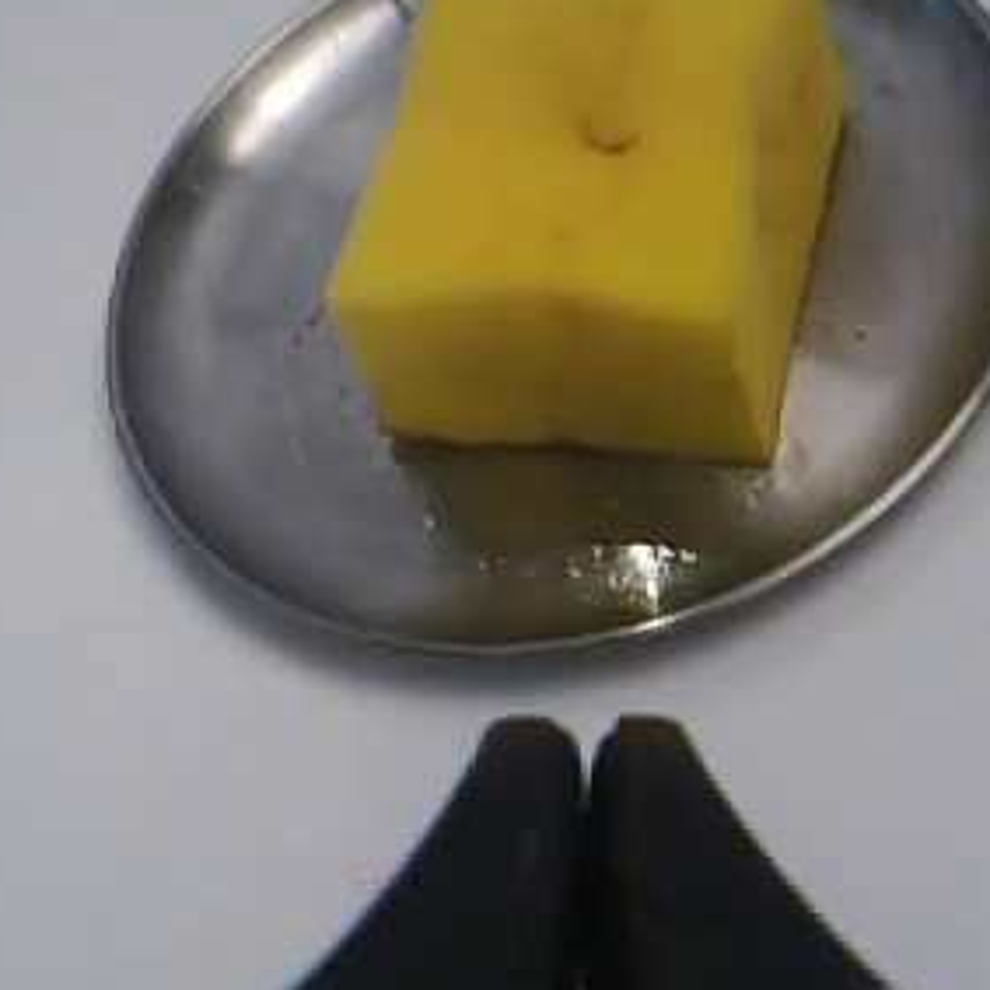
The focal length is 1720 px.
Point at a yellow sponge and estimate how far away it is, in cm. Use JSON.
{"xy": [599, 190], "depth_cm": 41.4}
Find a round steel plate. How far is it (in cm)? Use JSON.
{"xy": [932, 278], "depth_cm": 44.7}
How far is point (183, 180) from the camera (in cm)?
52.6
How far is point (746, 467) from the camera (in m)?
0.432
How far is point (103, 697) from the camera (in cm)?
44.7
